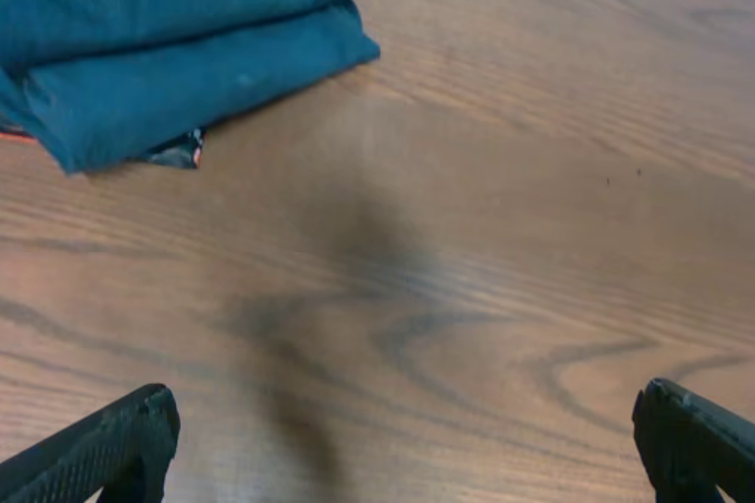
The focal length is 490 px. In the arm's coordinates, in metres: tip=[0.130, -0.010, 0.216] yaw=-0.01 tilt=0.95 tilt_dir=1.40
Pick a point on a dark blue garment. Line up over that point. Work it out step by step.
Dark blue garment: pixel (108, 105)
Going straight down, the gripper lands at: (322, 457)
Gap right in the image ≈ -0.147 m
Gap up in the image ≈ 0.183 m
Image right, in the arm's axes = (cos(yaw), sin(yaw)) = (cos(-0.01), sin(-0.01)) = (1.000, -0.010)
Image up, in the arm's axes = (-sin(yaw), cos(yaw)) = (0.010, 1.000)
Move = gap right × image right + gap up × image up = -0.147 × (1.000, -0.010) + 0.183 × (0.010, 1.000) = (-0.145, 0.184) m
Goal = tip + move = (0.130, -0.010) + (-0.145, 0.184) = (-0.015, 0.174) m
Length of the move = √((-0.145)² + 0.184²) = 0.234 m
Lined up before the move (within 0.02 m)? 0.234 ≥ 0.02, so no
